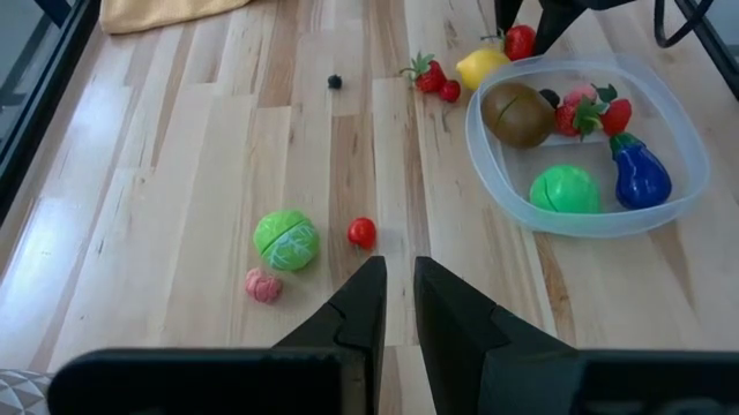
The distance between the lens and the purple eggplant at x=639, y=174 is 30.2 centimeters.
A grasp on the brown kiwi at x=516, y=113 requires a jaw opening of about 6.2 centimeters.
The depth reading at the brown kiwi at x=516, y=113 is 33.1 centimeters.
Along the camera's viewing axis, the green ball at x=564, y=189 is 29.2 centimeters out.
